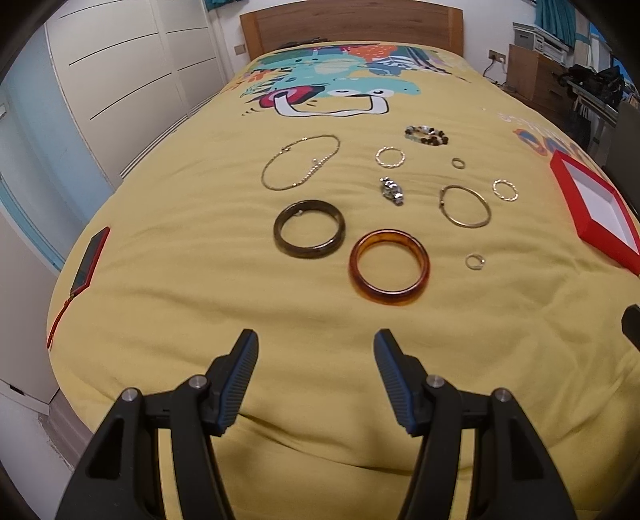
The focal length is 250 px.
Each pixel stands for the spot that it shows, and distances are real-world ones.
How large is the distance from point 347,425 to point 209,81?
1.946 meters

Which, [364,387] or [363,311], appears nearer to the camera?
[364,387]

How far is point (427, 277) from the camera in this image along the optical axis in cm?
19.8

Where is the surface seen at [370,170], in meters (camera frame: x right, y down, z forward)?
(0.069, -0.127, 0.293)

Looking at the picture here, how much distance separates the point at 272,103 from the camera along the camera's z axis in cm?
53.0

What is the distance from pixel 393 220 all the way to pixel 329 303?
113 mm

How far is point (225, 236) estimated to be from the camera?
26.7cm

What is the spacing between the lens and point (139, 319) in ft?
0.726

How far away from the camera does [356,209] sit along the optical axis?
0.259 metres

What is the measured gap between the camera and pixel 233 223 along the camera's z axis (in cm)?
27.6

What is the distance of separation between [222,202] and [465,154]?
36.3 cm

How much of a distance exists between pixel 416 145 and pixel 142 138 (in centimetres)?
116.5

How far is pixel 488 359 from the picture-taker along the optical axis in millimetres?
147

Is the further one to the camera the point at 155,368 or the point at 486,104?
the point at 486,104

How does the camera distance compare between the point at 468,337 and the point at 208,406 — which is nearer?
the point at 208,406

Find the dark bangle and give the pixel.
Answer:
[309,229]

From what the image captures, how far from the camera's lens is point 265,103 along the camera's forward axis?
544 mm

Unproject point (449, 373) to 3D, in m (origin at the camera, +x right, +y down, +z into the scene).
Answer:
(0.098, 0.076, 0.151)
